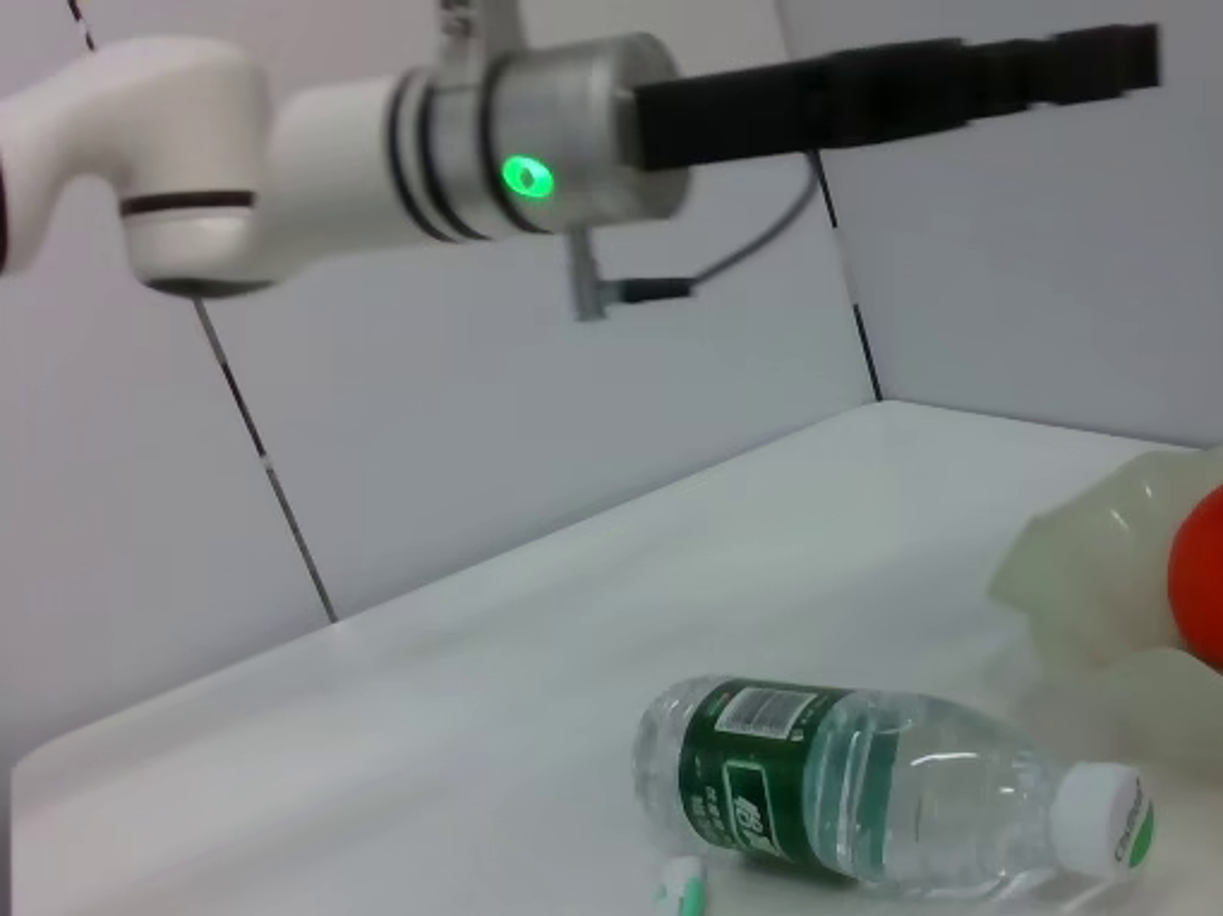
Measured across, the bottle comes to 6.1 centimeters.
